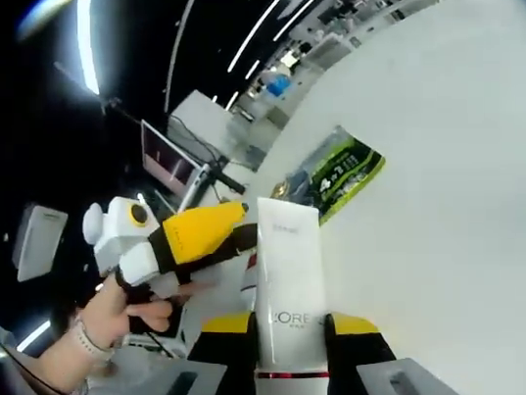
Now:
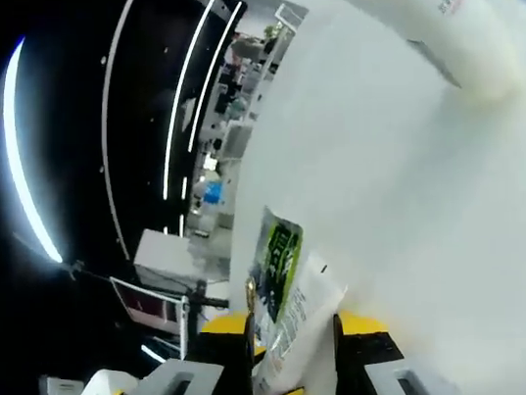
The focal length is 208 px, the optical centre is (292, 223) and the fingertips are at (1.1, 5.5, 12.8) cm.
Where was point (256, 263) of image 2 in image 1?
[300, 170]
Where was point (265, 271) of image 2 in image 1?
[313, 183]
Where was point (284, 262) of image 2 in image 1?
[345, 183]
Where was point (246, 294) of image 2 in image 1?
[273, 193]
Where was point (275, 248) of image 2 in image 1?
[338, 165]
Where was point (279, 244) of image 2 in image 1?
[345, 164]
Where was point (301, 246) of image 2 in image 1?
[375, 176]
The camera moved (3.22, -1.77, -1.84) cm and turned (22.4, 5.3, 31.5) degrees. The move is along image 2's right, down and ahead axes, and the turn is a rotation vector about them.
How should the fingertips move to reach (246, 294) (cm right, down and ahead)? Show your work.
Match in image 1: (273, 193)
Lens distortion: too large to triangulate
Depth by eye ~ 33.9 cm
Right of the camera ~ -7.9 cm
Down from the camera ~ 12.3 cm
From the fingertips = (right, down, depth) - fingertips = (-7.9, 12.3, 33.9) - (1.1, 5.5, 12.8) = (-9.0, 6.8, 21.1) cm
Would the fingertips close on that exact spot? no
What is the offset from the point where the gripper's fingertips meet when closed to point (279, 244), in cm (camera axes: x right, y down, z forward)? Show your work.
Match in image 1: (345, 164)
Lens distortion: small
Corrected for the turn = (345, 164) rotated by (-22.4, -5.3, -31.5) degrees = (309, 231)
Shift in x = 309 - 279 = 30 px
Pixels from centre = 309 - 292 = 17 px
Depth = (focal length * move right - pixels from centre * move ahead) / shift = (208 * 3.22 - 17 * (-1.84)) / 30 = (669.76 - (-31.28)) / 30 = 701.04 / 30 = 23.4 cm
Right of the camera = (x - centre x) * depth / focal length = (279 - 292) * 23.4 / 208 = -1.5 cm
Down from the camera = (y - centre y) * depth / focal length = (244 - 223) * 23.4 / 208 = 2.4 cm
From the fingertips = (right, down, depth) - fingertips = (-1.5, 2.4, 23.4) - (1.1, 5.5, 12.8) = (-2.6, -3.1, 10.6) cm
Would the fingertips close on that exact spot? no
